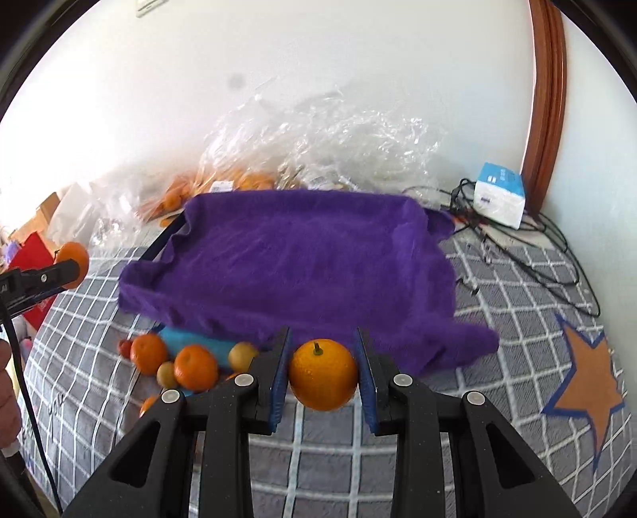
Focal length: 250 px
What depth does the camera see the point at (170,420) at? Round it. Reply in plain English.
Answer:
About 5 centimetres from the camera.
Need depth of the point at (337,336) from the camera. Round it. Reply in plain English.
Answer:
Depth: 17 centimetres.
For my depth test, please say which of the point at (165,127) and the point at (497,218) is the farther object. Reply in plain English.
Answer:
The more distant is the point at (165,127).
Determine whether the blue-and-white box at pixel (500,195) is positioned at a distance of less than 12 centimetres from the camera. True or false?
Answer:
False.
